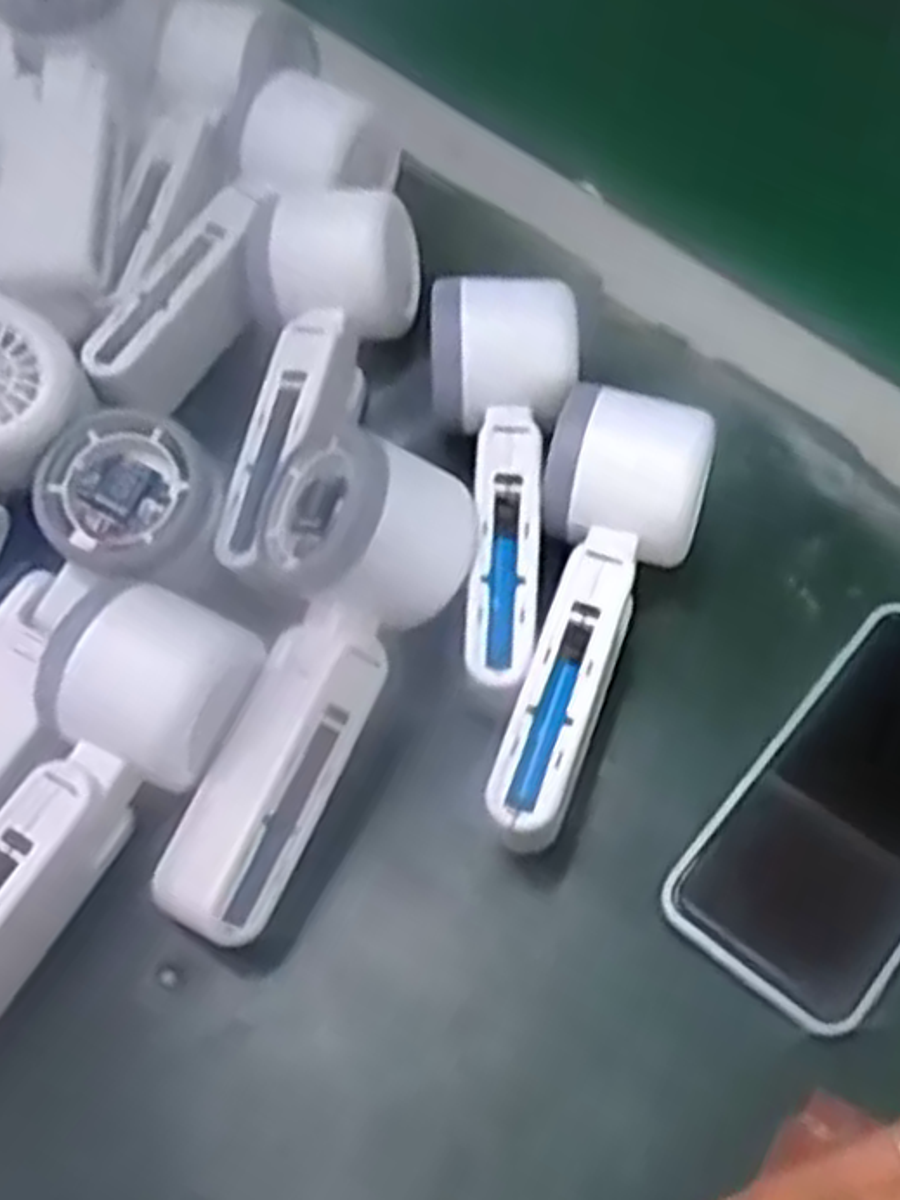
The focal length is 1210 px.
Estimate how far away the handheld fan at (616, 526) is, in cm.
41.4
